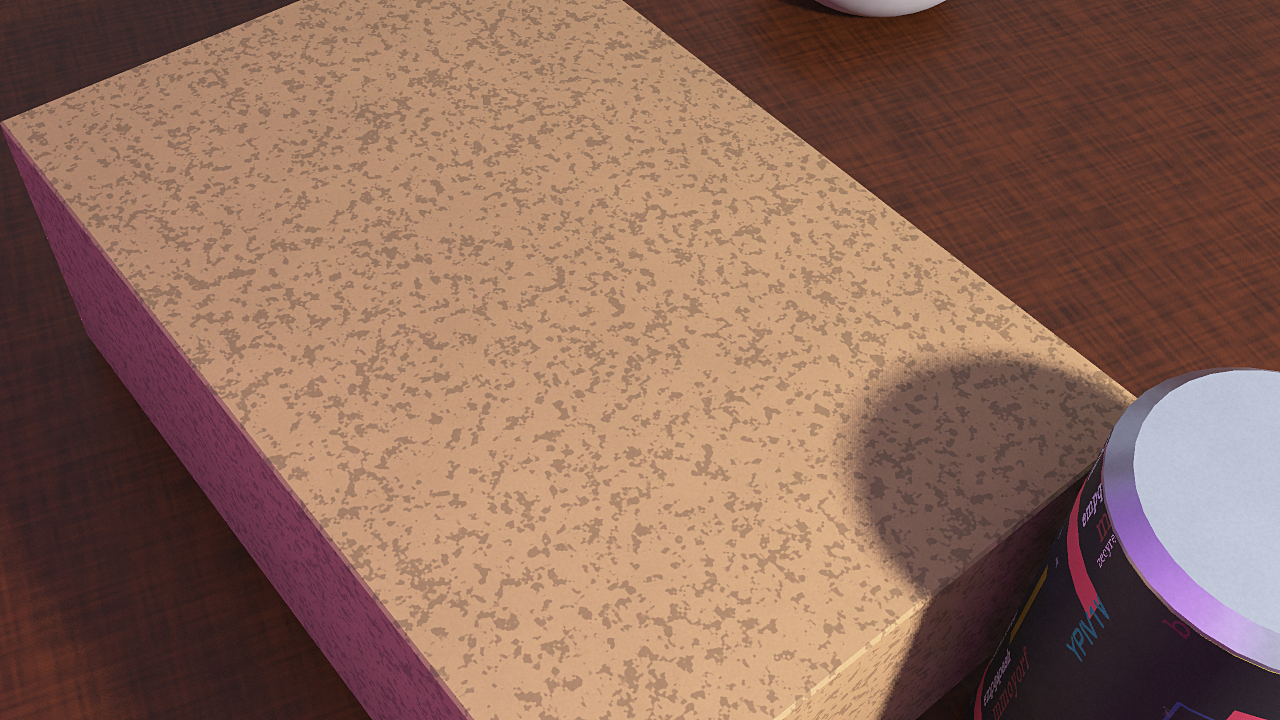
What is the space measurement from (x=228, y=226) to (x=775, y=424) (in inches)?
5.41

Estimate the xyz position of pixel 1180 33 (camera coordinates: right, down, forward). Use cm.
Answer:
(20.9, -12.6, 52.3)

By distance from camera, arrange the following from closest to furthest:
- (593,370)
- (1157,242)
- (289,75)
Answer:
(593,370) < (289,75) < (1157,242)

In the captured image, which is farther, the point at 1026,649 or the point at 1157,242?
the point at 1157,242

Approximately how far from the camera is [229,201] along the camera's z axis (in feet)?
1.064

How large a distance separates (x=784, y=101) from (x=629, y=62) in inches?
5.30

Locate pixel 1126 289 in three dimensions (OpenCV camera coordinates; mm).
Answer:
(157, -23, 435)

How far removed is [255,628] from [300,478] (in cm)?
8.8

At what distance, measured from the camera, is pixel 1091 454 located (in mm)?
288

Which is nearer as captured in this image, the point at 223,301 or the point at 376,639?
the point at 376,639

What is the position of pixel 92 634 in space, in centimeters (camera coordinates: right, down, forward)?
(-13.9, 6.9, 34.2)

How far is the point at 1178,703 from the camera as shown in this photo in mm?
238

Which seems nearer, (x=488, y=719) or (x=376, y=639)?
(x=488, y=719)

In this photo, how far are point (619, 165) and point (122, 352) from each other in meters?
0.144

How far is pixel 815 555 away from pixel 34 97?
34.3 cm

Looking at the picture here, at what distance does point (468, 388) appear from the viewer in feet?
0.957

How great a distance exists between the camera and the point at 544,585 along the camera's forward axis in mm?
262

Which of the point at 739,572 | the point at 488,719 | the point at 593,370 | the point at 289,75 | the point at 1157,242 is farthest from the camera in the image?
the point at 1157,242

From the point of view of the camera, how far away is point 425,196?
0.328 meters

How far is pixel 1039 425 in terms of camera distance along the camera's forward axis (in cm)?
29.2

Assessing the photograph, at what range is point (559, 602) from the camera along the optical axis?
260 millimetres

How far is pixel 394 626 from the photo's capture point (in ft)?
0.839

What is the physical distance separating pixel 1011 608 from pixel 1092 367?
6.4 cm
